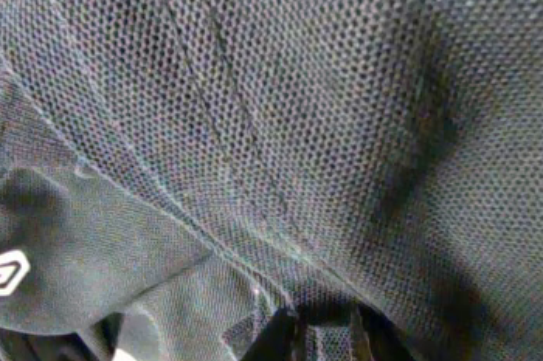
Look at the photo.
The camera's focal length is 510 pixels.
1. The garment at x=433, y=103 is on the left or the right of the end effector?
The side of the gripper that the garment at x=433, y=103 is on is the right.
